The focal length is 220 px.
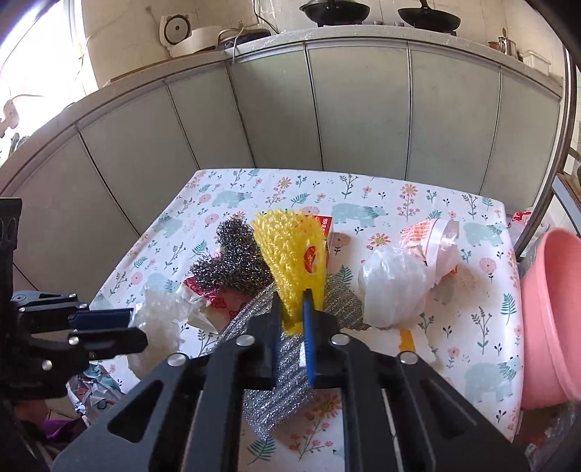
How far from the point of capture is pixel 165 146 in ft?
2.068

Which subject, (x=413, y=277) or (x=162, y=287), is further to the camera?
(x=162, y=287)

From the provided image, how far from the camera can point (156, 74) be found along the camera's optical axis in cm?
48.0

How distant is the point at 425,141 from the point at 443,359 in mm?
903

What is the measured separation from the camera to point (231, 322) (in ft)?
0.516

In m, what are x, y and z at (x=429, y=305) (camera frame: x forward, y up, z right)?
(0.165, -0.058, 0.122)

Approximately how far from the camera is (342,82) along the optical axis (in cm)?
70.3

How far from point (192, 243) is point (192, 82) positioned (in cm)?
75.6

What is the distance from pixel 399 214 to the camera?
0.800 feet

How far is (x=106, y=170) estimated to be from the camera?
0.449 metres

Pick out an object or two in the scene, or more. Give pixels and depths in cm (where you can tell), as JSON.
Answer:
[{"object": "pink basin", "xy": [548, 319]}, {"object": "yellow mesh sleeve", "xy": [290, 254]}, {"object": "white plastic bag", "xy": [391, 286], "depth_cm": 13.0}]

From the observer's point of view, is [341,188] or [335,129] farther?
[335,129]

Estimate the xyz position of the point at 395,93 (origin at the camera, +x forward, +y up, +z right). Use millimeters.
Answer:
(653, 561, 397)

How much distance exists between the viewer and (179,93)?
2.007 feet

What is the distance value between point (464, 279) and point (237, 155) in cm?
105.6

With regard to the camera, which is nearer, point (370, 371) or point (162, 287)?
point (370, 371)

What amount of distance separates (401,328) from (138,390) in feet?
0.524

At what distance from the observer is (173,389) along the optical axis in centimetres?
4.9
